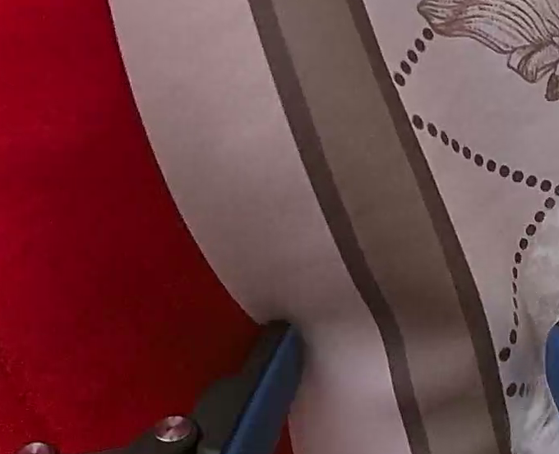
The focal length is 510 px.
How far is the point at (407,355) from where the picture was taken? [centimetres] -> 11.1 centimetres.
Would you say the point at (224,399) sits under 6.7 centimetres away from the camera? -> no
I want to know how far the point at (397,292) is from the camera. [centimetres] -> The point at (397,292) sits about 11.0 centimetres away.
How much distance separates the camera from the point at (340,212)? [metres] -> It's about 0.108 metres away.
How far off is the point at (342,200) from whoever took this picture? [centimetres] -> Maybe 10.8 centimetres.
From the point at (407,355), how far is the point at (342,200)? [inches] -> Straight line: 1.5 inches.
